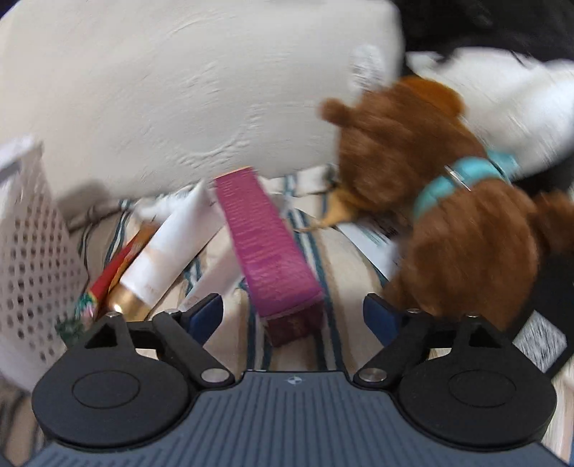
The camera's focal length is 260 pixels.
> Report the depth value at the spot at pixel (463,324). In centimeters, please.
7.6
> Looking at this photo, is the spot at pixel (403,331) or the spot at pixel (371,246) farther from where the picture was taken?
spot at pixel (371,246)
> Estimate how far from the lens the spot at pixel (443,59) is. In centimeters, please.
26.8
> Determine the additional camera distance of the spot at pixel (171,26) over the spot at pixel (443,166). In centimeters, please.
7.5
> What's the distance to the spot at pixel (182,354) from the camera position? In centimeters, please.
6.4
